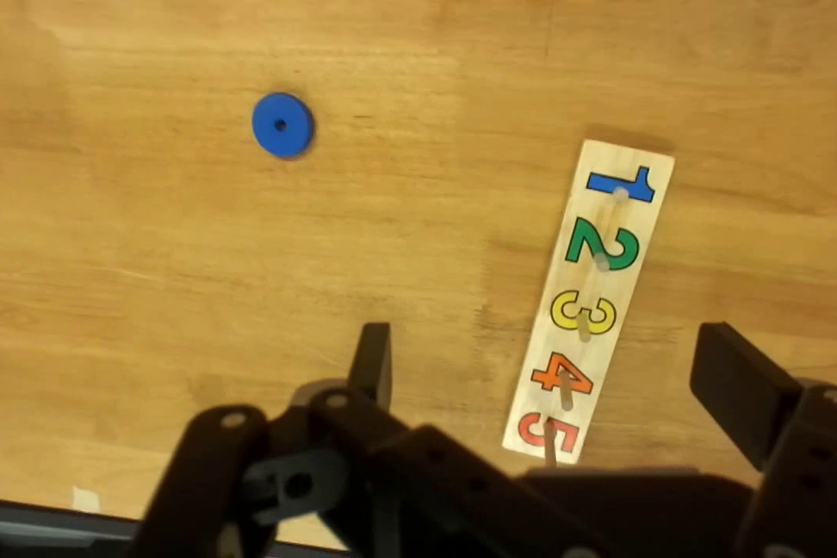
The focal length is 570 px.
Give me the width of the disc at (x=282, y=135), please. Answer in meters. A rough figure will do.
0.04 metres
How much is the width of the rack at (x=590, y=282)? Answer in meters. A rough figure will do.
0.06 metres
Quick check: how far is the disc at (x=282, y=135) from the upright peg at (x=566, y=391)? Answer in meters. A rough figure will do.
0.25 metres
what is distance of the disc at (x=282, y=135) to the camera
Answer in meters. A rough figure will do.
0.36 metres
What length does the rack at (x=590, y=282) have? Answer in meters. A rough figure will do.
0.22 metres
